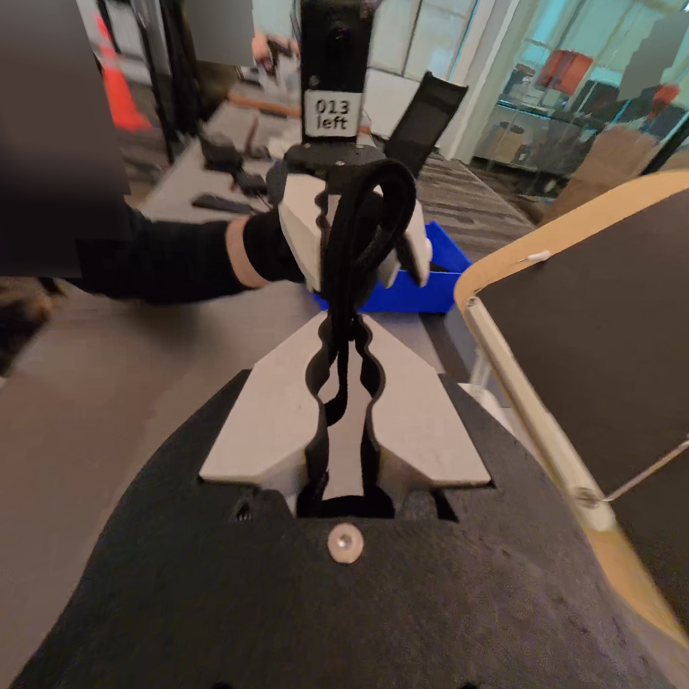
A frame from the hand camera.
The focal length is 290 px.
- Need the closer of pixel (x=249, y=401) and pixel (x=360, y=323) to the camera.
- Comparing pixel (x=249, y=401) with pixel (x=360, y=323), the nearer to the camera is pixel (x=249, y=401).
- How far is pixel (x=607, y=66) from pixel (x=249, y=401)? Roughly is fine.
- Straight-line distance, pixel (x=607, y=66) to pixel (x=249, y=401): 6.3 meters.
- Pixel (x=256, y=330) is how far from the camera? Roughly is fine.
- The camera sees pixel (x=256, y=330) at a depth of 0.5 meters.
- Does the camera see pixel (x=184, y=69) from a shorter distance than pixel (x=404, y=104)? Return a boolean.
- true
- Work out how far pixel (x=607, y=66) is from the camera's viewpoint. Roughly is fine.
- The camera sees pixel (x=607, y=66) at a depth of 3.8 meters.
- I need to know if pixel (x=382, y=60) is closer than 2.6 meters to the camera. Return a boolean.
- false
